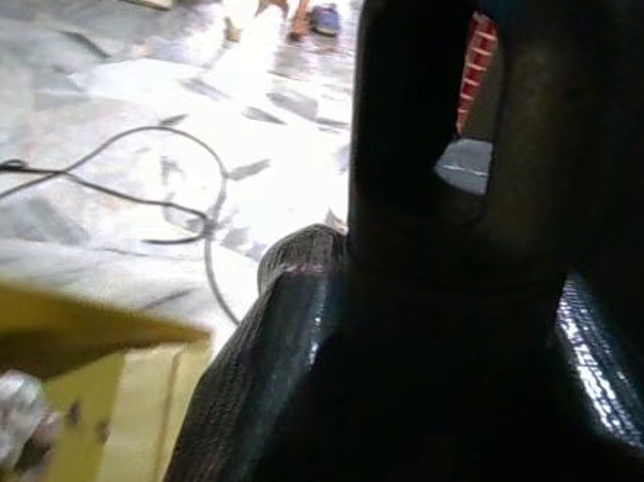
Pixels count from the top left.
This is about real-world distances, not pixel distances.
The estimated distance from the point at x=63, y=250 to the point at x=389, y=224 is 1.251 m.
The distance of the point at x=504, y=390 from the point at x=209, y=282 is about 1.183 m.
The point at x=63, y=250 sits 1.201 m from the camera.
The distance from the point at x=107, y=241 to the point at x=38, y=435 is 0.719 m.
The point at x=107, y=241 has a depth from the camera of 1.249 m.
